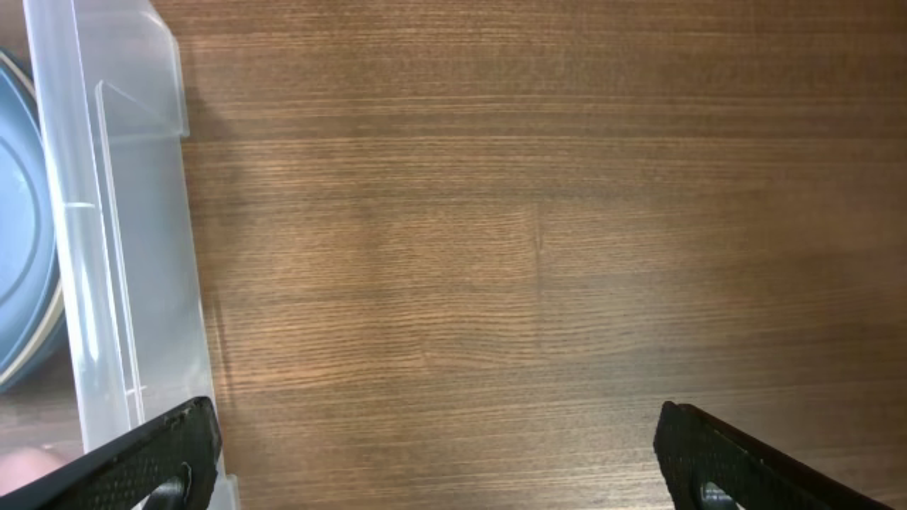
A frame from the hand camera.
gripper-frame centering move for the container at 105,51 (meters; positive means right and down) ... [-0.13, -0.07]
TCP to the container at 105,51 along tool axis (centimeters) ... 11
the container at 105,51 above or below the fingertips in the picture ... above
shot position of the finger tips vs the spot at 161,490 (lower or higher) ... higher
